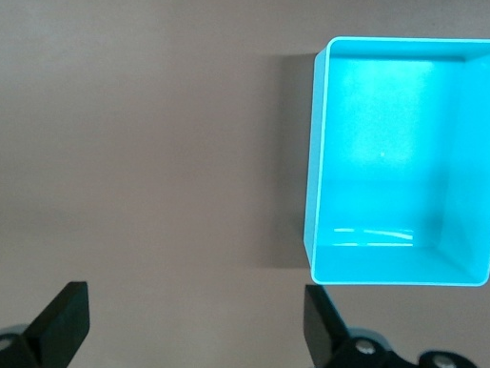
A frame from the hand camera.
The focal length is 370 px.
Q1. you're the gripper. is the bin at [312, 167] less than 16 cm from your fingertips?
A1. No.

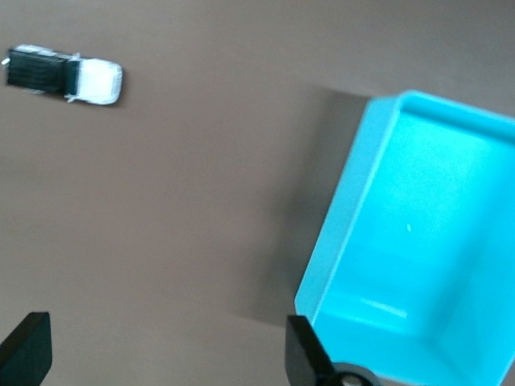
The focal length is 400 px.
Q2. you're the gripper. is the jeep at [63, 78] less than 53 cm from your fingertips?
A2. Yes.

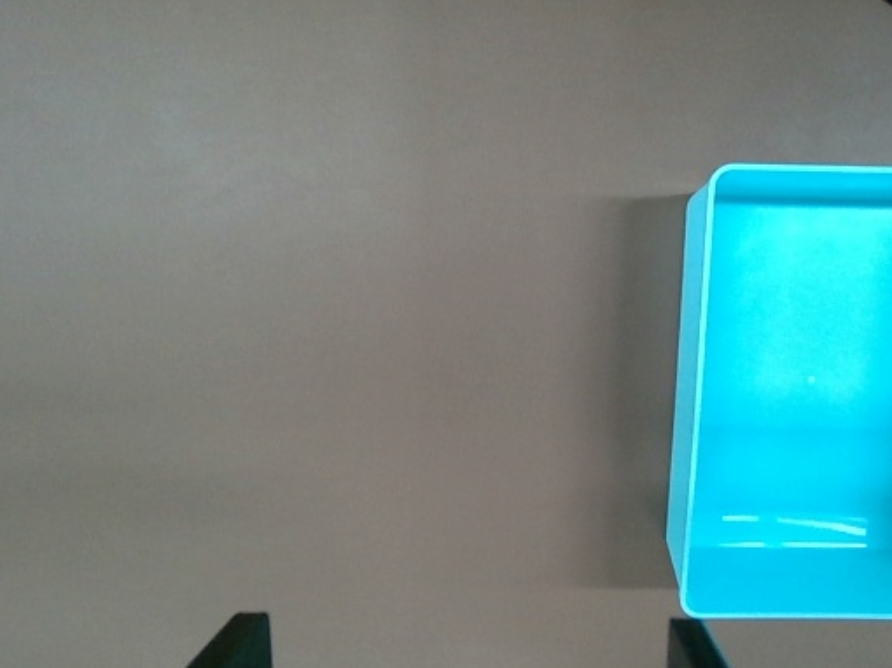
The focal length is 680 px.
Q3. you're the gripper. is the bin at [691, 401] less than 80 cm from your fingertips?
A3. Yes.

